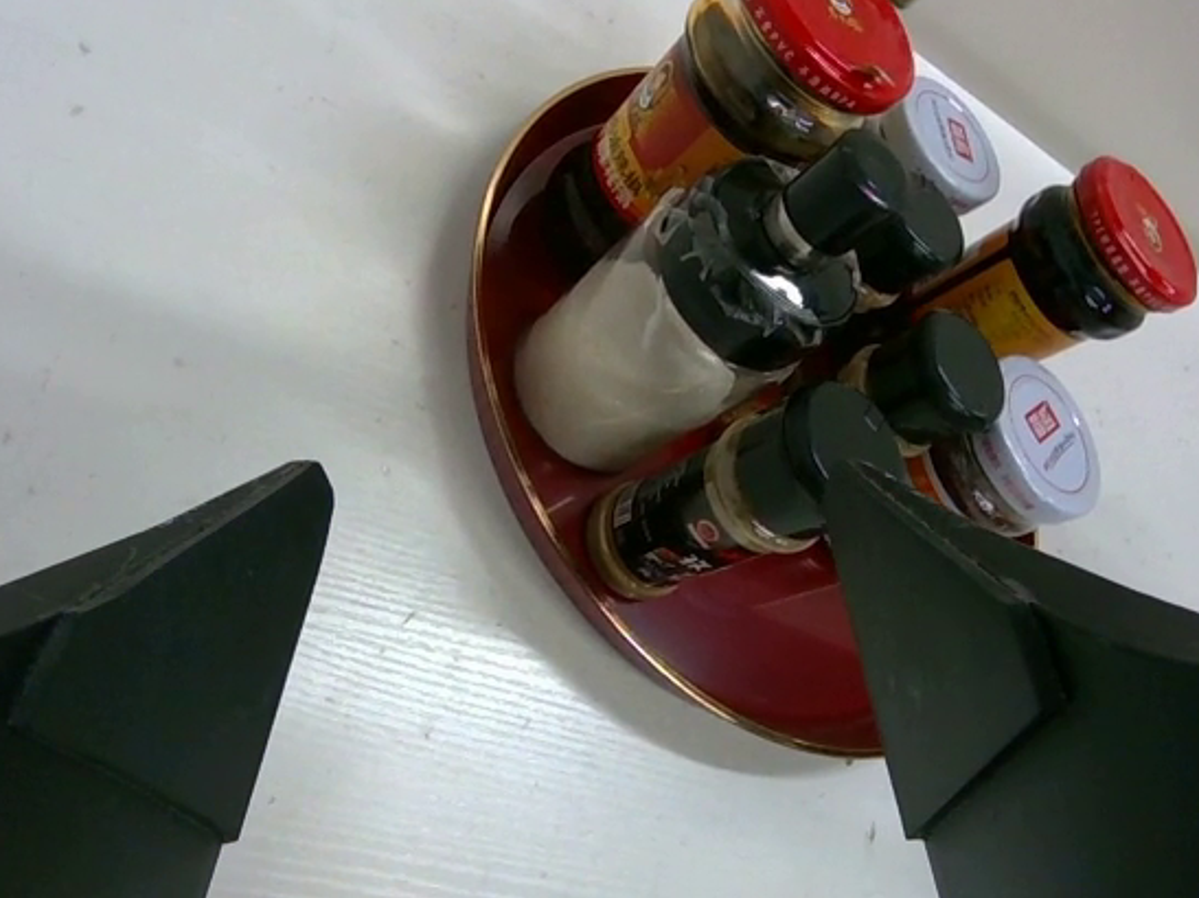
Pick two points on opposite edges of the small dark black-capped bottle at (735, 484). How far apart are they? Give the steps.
True size: about 3.4 cm
Edges: (715, 446), (774, 553)
Size in pixels = sqrt((774 - 715)^2 + (553 - 446)^2) = 122 px
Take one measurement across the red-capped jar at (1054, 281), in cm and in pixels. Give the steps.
True size: about 5.5 cm
Edges: (1018, 220), (1088, 339)
Size in pixels = sqrt((1088 - 1018)^2 + (339 - 220)^2) = 138 px
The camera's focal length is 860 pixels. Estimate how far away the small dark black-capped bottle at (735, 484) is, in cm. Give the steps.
Distance from the camera = focal length * true size / size in pixels = 860 * 3.4 / 122 = 24.0 cm
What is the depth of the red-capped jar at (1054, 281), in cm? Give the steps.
Distance from the camera = focal length * true size / size in pixels = 860 * 5.5 / 138 = 34.3 cm
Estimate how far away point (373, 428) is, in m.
0.271
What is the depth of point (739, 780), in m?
0.292
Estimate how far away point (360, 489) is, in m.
0.260
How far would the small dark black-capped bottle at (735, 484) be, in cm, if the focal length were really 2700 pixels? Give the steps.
Distance from the camera = focal length * true size / size in pixels = 2700 * 3.4 / 122 = 75.2 cm
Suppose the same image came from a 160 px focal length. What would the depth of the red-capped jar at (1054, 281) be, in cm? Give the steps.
Distance from the camera = focal length * true size / size in pixels = 160 * 5.5 / 138 = 6.4 cm
